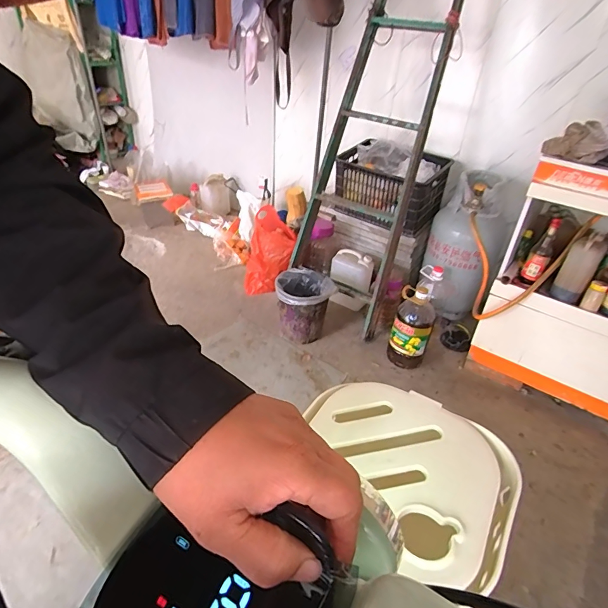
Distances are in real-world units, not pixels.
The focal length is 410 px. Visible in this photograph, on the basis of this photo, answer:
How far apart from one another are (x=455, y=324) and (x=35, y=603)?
5.633ft

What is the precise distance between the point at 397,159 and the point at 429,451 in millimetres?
1614

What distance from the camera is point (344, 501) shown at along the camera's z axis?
225 millimetres

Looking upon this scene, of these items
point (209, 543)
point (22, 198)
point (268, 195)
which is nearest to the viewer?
point (209, 543)

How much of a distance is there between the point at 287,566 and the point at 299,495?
0.110 ft

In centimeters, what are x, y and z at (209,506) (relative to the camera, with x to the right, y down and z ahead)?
(-4.9, 10.5, 21.1)

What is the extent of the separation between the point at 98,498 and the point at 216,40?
7.406 ft

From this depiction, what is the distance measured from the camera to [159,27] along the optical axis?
2.14m

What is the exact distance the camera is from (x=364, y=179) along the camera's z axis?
6.184 ft

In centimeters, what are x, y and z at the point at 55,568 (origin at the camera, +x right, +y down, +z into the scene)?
(-61.5, 65.5, 100.8)

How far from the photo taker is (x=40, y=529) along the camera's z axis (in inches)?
42.58

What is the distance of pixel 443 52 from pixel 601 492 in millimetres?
1526

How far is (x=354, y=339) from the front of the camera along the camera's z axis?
1855 millimetres

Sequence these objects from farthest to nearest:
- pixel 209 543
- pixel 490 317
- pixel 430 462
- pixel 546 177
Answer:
pixel 490 317
pixel 546 177
pixel 430 462
pixel 209 543

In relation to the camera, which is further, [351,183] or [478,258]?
[351,183]

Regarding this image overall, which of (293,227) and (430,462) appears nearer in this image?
(430,462)

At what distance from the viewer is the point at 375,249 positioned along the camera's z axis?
6.758 feet

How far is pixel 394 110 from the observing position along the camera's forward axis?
6.325ft

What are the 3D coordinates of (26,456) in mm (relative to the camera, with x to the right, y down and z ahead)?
(-160, 88, 235)

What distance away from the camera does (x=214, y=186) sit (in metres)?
2.70

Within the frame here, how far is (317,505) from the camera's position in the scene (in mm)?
223

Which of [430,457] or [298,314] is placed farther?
[298,314]

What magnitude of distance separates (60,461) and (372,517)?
8.88 inches
